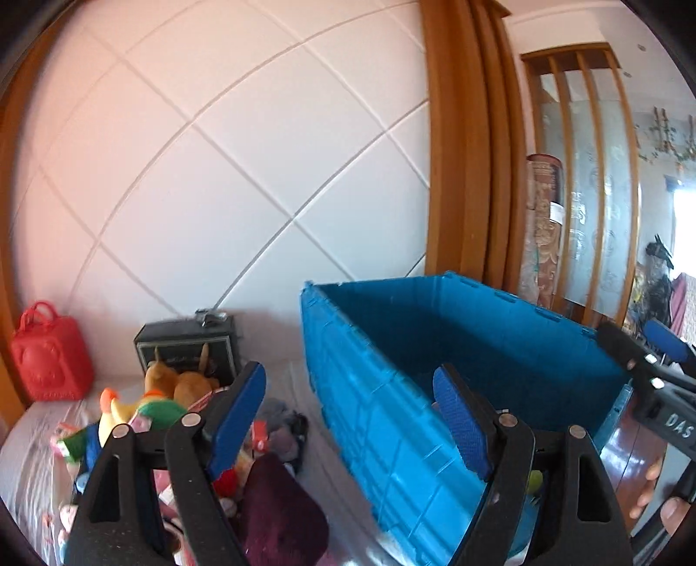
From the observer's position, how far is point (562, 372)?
0.367 metres

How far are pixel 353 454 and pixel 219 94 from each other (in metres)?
0.871

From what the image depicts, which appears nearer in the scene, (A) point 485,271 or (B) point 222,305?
(B) point 222,305

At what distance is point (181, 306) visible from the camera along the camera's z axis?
2.123 feet

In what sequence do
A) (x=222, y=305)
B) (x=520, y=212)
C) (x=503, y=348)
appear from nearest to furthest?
(x=503, y=348), (x=222, y=305), (x=520, y=212)

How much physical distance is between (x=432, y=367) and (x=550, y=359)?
38.4 cm

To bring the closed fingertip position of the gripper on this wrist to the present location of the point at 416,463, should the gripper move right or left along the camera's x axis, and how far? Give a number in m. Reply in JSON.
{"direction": "right", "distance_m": 0.055}

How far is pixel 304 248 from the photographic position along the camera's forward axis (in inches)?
29.63

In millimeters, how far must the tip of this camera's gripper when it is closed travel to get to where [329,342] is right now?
259

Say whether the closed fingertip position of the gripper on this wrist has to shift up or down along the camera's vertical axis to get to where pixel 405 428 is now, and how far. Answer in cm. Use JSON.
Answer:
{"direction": "down", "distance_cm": 7.7}

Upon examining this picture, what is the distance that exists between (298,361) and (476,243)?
2.300 ft

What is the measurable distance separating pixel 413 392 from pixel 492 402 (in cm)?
45.0

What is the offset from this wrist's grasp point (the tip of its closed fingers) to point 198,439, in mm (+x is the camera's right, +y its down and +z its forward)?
(-47, 11, -64)

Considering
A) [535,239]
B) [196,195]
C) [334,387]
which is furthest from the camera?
[535,239]

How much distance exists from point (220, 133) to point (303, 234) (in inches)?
14.97

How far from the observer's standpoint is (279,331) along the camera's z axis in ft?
2.580

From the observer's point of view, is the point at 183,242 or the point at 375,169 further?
the point at 375,169

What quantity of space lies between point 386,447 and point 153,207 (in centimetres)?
74.1

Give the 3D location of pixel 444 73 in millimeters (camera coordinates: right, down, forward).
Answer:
(332, -754, 633)

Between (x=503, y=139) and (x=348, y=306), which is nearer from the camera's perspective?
(x=348, y=306)

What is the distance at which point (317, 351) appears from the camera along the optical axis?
0.452 m

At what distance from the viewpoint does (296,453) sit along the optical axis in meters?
0.434

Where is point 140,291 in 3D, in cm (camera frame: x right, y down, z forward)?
(-57.9, -0.7, 58.3)

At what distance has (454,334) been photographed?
0.658 m

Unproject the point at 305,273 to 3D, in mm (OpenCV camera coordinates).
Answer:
(-122, -62, 773)

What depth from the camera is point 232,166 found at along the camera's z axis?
1.990 feet

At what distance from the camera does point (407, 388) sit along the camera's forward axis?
22.2cm
